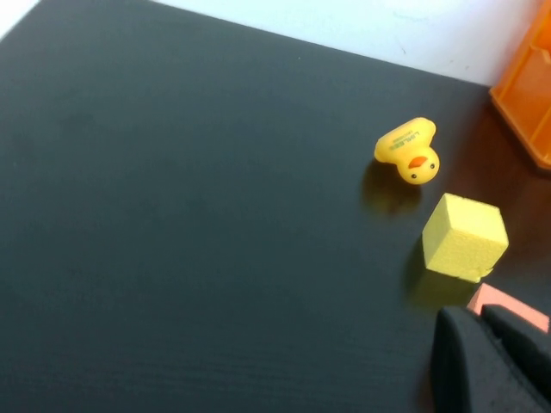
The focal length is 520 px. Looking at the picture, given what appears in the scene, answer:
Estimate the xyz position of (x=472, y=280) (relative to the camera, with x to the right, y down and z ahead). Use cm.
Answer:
(12.7, 4.3, 33.4)

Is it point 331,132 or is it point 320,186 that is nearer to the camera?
point 320,186

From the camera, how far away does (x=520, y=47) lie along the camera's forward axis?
1.824ft

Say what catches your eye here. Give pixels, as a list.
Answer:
- orange cube [508,303]

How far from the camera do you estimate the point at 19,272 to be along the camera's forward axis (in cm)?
26.0

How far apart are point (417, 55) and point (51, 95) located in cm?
40.4

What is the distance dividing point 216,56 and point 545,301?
35.1 cm

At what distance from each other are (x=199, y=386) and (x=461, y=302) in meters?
0.171

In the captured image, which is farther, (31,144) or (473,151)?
(473,151)

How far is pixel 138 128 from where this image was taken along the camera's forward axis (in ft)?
1.242

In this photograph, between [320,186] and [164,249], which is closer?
[164,249]

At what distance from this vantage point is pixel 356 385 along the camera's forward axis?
25.5 cm

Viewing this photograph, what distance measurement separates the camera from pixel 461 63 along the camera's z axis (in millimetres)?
604

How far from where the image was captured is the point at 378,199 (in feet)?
1.253

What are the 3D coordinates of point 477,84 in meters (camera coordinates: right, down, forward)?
(0.238, -0.150, 0.610)

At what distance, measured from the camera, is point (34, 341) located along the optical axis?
0.768 ft

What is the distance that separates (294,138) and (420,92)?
0.678ft

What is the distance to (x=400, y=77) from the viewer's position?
1.888 feet
